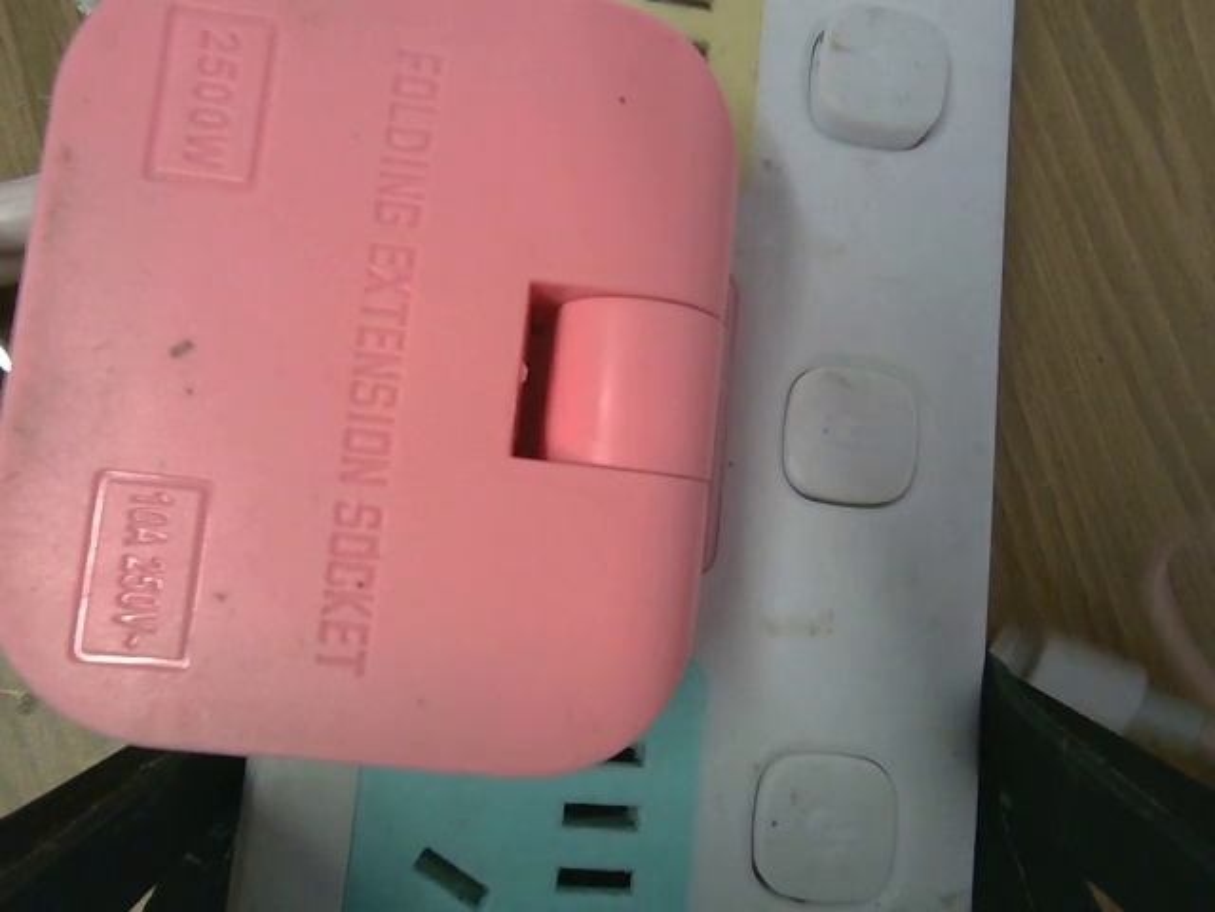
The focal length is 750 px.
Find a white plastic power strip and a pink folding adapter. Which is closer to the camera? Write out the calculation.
White plastic power strip: at (845, 588), depth ≈ 7.9 cm
Pink folding adapter: at (365, 390), depth ≈ 5.7 cm
Comparison: 5.7 < 7.9
Closer: pink folding adapter
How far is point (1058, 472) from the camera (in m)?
0.117
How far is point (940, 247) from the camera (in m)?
0.085
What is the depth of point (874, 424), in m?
0.081
